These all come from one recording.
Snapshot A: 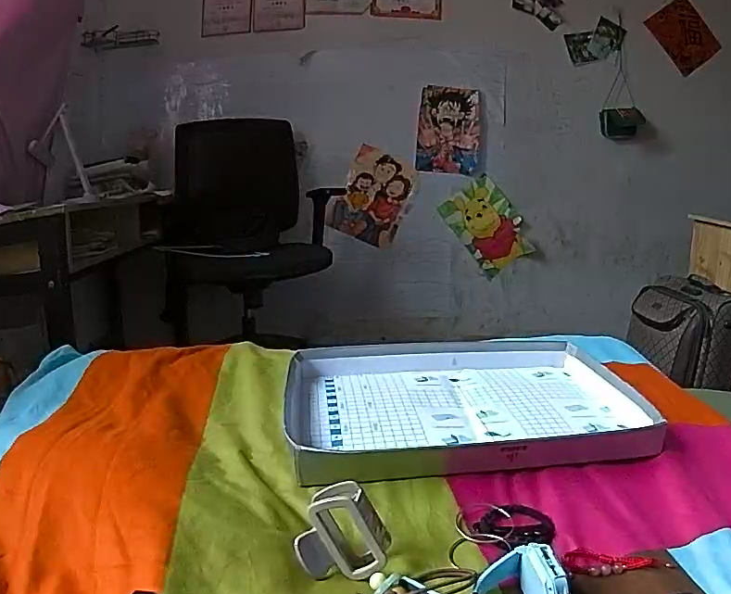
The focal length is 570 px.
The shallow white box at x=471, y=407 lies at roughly 59 cm from the camera.
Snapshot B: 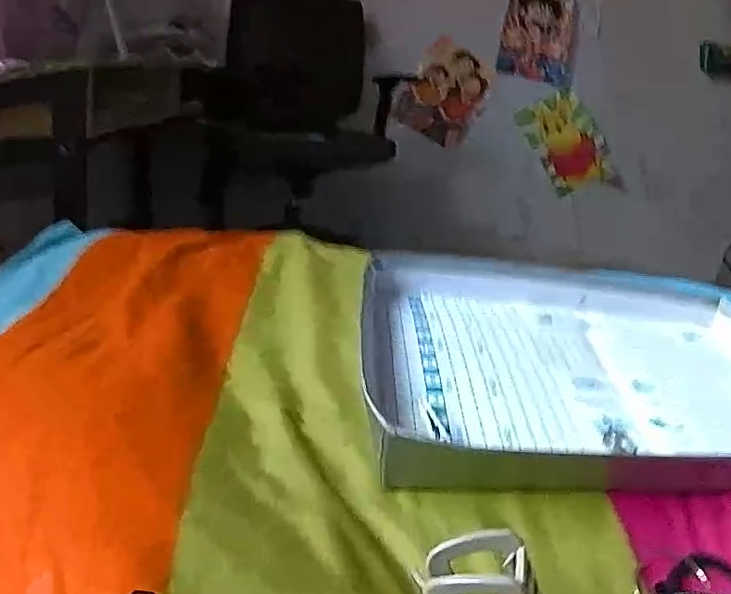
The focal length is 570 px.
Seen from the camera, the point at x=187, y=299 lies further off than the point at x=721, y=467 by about 20 cm.
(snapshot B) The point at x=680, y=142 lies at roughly 202 cm from the camera.
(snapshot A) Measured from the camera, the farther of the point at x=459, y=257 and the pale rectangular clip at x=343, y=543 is the point at x=459, y=257.
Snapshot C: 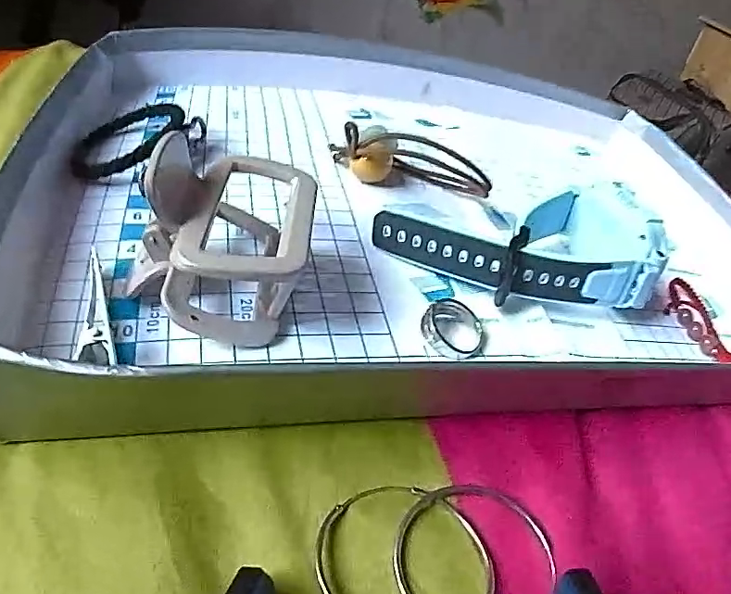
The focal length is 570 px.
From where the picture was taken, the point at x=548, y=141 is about 35 cm away.
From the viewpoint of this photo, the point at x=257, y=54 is 31 cm away.
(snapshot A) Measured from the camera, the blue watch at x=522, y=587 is 33 cm away.
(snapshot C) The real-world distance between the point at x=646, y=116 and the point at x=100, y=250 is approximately 123 cm.
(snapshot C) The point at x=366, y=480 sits 14 cm from the camera.
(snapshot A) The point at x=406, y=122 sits 228 cm from the camera.
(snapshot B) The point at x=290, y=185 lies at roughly 173 cm from the camera.
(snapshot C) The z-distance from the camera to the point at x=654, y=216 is 20 cm.
